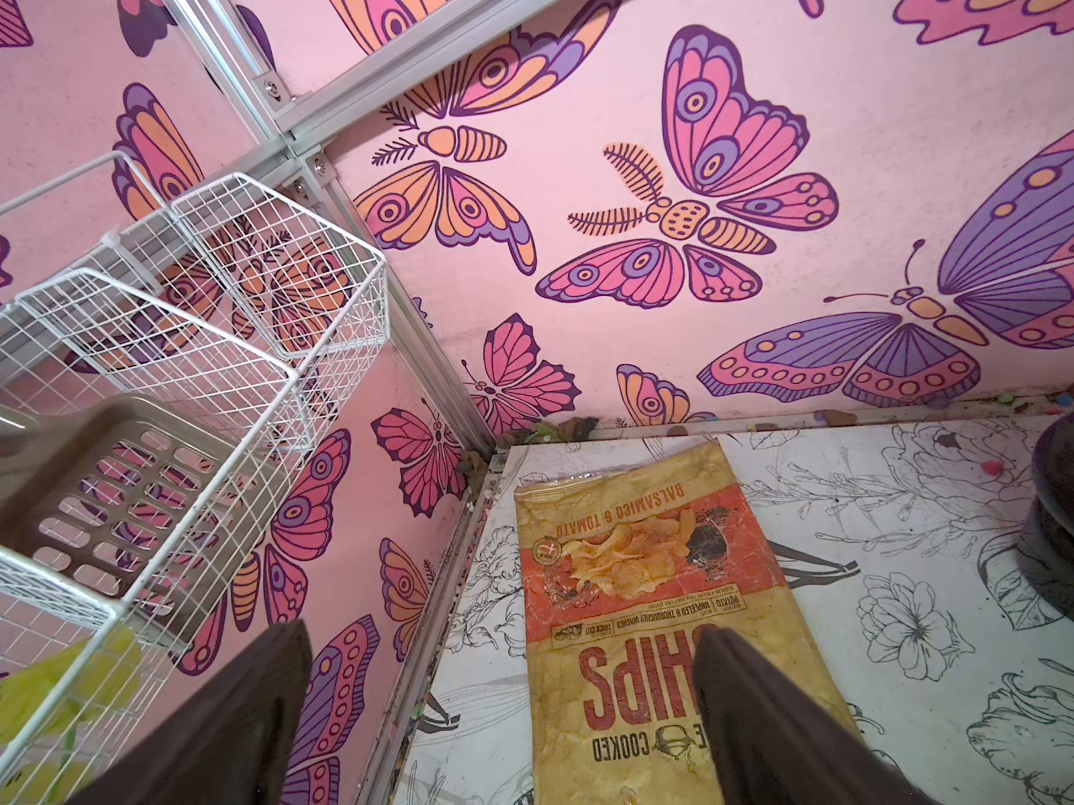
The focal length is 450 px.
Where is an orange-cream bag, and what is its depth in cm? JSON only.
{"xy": [647, 560], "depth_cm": 40.0}
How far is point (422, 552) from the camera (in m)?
0.536
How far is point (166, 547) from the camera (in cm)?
16.5
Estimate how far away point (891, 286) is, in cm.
36.1
